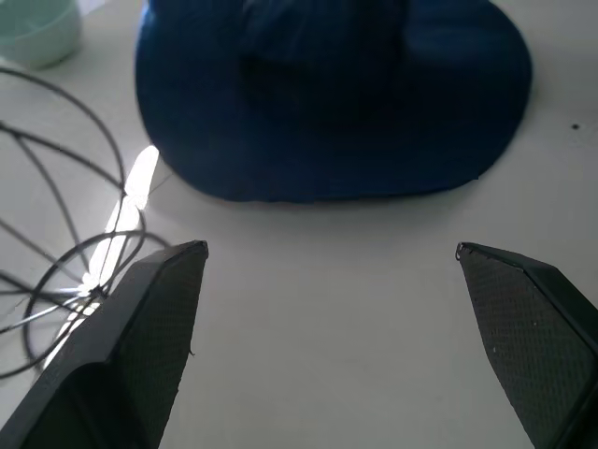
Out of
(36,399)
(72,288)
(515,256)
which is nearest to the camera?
(36,399)

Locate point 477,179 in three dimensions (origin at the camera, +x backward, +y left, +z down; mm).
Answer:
(-295, -144, -37)

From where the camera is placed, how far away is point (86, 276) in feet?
0.987

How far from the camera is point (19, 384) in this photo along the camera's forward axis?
25.5 cm

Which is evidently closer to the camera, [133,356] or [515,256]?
[133,356]

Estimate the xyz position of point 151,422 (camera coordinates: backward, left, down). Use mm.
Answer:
(-66, 27, 36)

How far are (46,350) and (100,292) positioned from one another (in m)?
0.053

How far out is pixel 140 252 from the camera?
1.005 feet

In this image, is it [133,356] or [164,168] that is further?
[164,168]

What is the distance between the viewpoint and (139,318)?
0.063 metres

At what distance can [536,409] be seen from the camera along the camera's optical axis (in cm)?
6.9

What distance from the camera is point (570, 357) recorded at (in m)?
0.061

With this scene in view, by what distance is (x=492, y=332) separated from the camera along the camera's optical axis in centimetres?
8.4

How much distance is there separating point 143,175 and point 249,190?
0.129 metres

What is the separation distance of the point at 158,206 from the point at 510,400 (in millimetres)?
309

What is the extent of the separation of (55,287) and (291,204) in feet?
0.672

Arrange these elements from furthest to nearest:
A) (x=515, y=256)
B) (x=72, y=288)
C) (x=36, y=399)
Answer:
(x=72, y=288), (x=515, y=256), (x=36, y=399)

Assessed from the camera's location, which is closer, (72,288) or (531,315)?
(531,315)

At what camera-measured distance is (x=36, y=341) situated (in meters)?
0.272

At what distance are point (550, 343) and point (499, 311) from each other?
16 millimetres

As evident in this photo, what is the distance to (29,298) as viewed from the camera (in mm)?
295

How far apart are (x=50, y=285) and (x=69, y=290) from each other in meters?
0.019

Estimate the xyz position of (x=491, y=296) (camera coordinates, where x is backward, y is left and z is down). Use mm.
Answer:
(-85, -45, 17)
